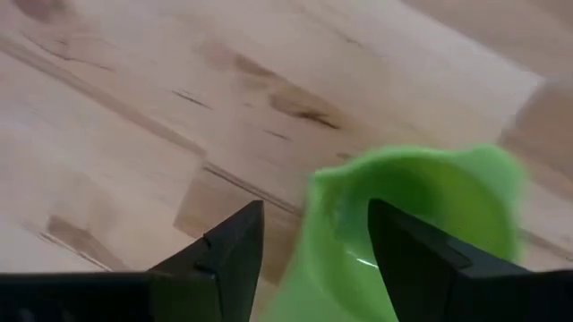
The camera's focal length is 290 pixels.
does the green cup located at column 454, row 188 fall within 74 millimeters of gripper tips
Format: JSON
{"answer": true}
